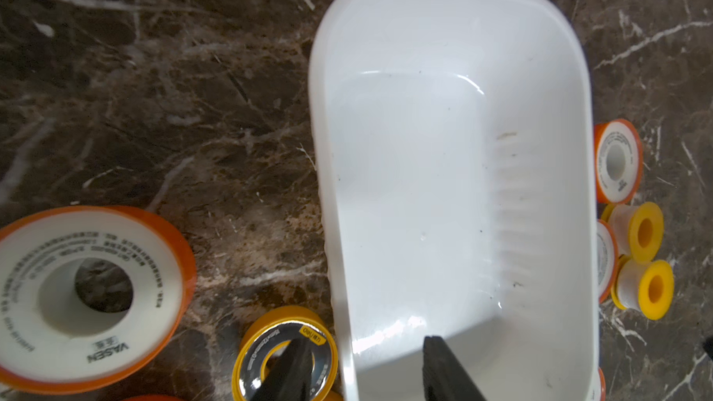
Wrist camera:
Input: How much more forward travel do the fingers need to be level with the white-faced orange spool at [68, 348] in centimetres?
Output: Around 0.8 centimeters.
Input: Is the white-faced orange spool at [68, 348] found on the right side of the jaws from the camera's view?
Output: No.
